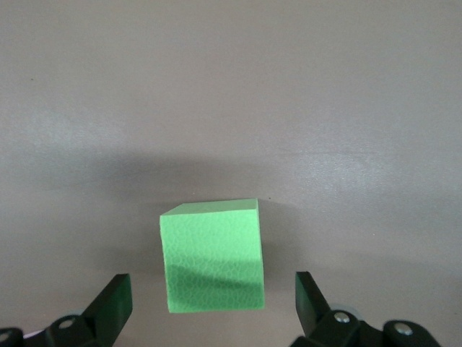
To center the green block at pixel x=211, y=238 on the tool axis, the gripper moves 0.2 cm left and 2.2 cm up.
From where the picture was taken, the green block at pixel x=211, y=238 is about 16.3 cm away.
